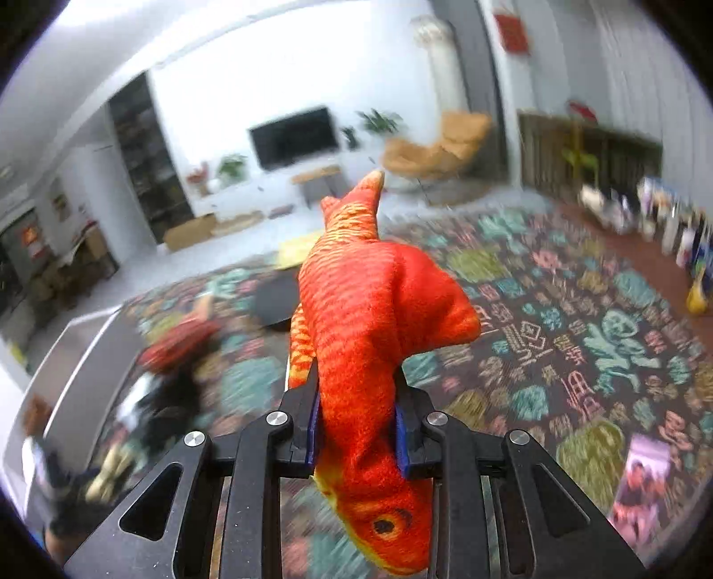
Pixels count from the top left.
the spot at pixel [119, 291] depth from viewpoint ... 236.4 cm
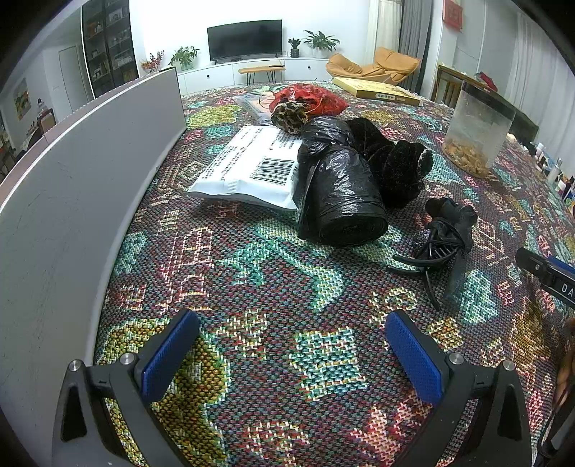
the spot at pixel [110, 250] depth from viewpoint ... 12.6 cm
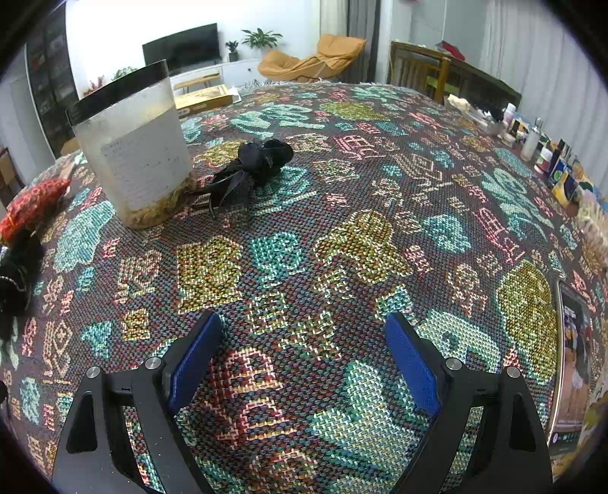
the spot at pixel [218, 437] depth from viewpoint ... 8.0 cm
